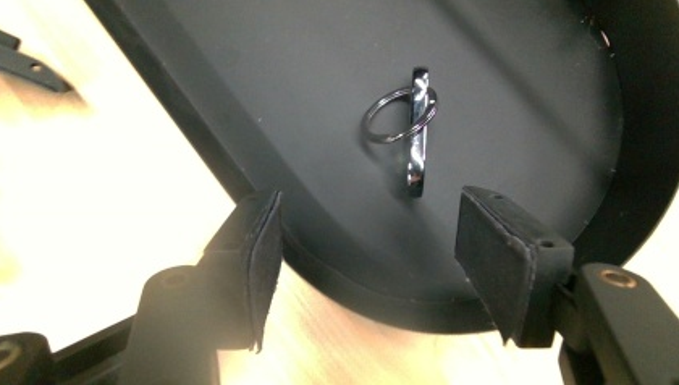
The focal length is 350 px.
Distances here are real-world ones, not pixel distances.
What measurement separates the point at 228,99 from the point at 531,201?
13.0cm

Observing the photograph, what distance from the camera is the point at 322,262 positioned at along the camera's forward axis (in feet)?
0.471

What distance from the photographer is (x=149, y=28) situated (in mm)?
148

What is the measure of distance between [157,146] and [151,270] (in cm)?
5.3

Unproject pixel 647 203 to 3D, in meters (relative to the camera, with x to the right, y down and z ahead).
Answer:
(0.103, 0.004, 0.117)

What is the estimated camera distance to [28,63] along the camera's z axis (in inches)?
5.10

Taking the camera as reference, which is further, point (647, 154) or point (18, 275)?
point (18, 275)

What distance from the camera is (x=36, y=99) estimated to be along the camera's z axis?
0.151m

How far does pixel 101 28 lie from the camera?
0.150m

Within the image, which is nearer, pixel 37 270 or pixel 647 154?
pixel 647 154

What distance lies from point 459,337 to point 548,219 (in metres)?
0.059

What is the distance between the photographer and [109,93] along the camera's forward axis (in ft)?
0.491

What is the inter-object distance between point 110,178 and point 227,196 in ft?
0.170

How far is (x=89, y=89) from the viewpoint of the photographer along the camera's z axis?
0.150 m

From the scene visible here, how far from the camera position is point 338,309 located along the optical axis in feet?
0.471

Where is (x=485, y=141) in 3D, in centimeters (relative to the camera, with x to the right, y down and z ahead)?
(5.9, -2.1, 14.1)
